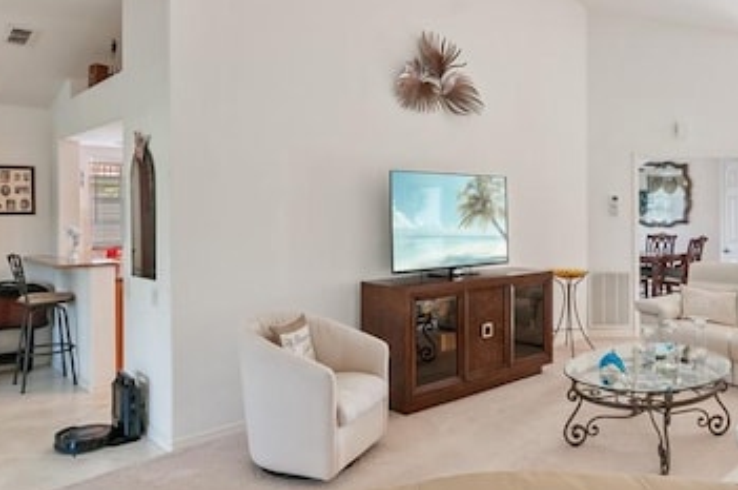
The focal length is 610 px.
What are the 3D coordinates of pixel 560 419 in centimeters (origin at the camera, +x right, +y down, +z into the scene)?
(129, 115, 408)

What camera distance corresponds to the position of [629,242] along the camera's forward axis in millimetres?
6364

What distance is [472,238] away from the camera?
16.4ft

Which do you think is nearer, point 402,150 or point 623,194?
point 402,150

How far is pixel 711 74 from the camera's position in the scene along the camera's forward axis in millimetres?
6023

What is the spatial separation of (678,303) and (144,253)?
418 cm

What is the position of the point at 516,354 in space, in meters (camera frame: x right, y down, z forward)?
(1.22, 0.88, 5.00)

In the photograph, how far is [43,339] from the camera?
19.8ft

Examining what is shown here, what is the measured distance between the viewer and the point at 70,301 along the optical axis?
5.54 metres

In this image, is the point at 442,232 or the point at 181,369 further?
the point at 442,232

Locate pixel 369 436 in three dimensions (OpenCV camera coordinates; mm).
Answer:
(18, 1059, 3556)

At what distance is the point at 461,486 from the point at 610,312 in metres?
6.12

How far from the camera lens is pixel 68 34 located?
4.99 metres

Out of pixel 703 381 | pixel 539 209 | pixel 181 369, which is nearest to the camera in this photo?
pixel 703 381

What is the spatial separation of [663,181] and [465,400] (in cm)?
627

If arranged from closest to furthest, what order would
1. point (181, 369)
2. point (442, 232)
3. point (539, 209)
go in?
point (181, 369), point (442, 232), point (539, 209)

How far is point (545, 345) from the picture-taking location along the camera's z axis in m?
5.18

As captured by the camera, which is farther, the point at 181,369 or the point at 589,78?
the point at 589,78

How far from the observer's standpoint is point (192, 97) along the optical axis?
12.4 ft

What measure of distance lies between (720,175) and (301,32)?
7002 mm

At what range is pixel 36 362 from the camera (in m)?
6.08

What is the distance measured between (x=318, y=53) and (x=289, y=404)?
2.42 metres

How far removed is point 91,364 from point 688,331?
4715 mm
